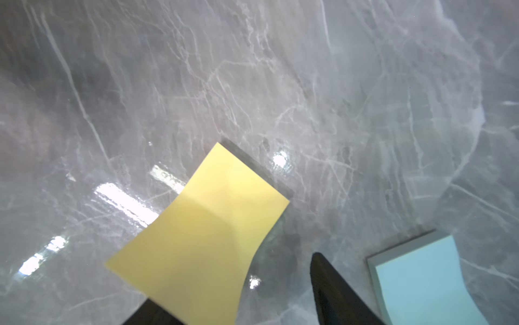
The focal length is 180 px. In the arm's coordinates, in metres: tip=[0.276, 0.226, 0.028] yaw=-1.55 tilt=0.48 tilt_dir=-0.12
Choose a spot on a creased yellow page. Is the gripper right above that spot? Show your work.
Creased yellow page: pixel (186, 261)
Spot straight below the gripper: (254, 256)
Gap right in the picture: about -0.031 m
Gap up in the picture: about 0.009 m, after correcting for the viewing angle (in raw pixels, the point is below the landing spot)
Picture right, in the arm's axes = (cos(yaw), sin(yaw)) = (cos(-1.55), sin(-1.55)) = (0.021, -1.000)
Picture up, in the arm's axes = (-sin(yaw), cos(yaw)) = (1.000, 0.021)
Move = gap right * picture right + gap up * picture up = -0.031 * (0.021, -1.000) + 0.009 * (1.000, 0.021) = (0.008, 0.031) m
Goal = tip + move = (0.276, 0.226) + (0.008, 0.031) = (0.284, 0.257) m
Distance to move = sqrt(0.008^2 + 0.031^2) = 0.032 m
Lined up (within 0.02 m)? 0.032 >= 0.02, so no
